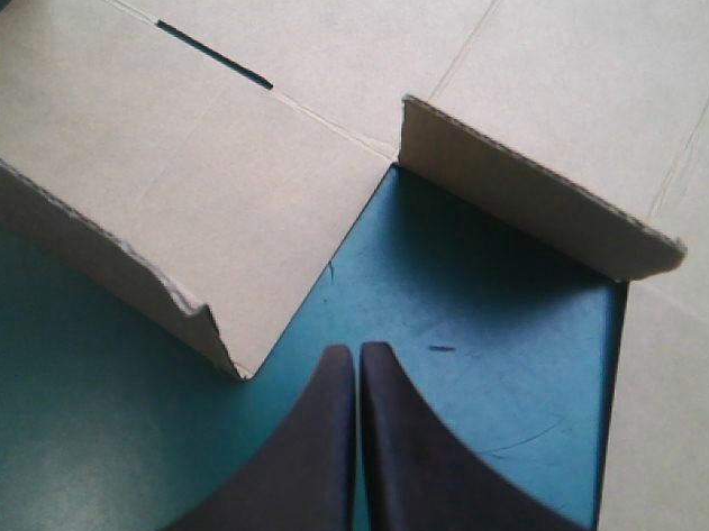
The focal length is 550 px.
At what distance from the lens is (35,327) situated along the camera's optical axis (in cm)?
20.3

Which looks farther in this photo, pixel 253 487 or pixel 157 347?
pixel 157 347

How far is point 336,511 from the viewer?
2.51 inches

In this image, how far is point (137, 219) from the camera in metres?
0.21

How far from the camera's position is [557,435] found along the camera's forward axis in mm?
208

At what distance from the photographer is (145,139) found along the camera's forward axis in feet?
0.73

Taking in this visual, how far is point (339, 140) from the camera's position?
0.23 meters

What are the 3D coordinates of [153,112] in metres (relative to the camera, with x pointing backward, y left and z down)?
(-0.227, 0.083, -0.063)

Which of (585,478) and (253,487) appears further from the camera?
(585,478)

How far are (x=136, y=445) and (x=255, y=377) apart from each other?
0.04m

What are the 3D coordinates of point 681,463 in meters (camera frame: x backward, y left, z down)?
(-0.209, -0.119, 0.072)

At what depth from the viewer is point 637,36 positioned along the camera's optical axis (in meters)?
0.26

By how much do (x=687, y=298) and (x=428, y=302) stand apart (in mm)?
104

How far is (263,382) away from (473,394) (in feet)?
0.25

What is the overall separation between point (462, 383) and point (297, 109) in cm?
13.0

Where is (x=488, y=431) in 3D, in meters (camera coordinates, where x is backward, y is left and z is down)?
(-0.206, -0.049, 0.060)

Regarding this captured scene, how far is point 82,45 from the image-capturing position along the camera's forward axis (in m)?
0.23

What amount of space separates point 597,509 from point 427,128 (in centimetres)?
14.7

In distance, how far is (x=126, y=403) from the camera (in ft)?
0.65

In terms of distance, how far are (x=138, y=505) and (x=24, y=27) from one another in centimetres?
19.8

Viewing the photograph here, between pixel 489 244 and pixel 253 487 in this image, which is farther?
pixel 489 244
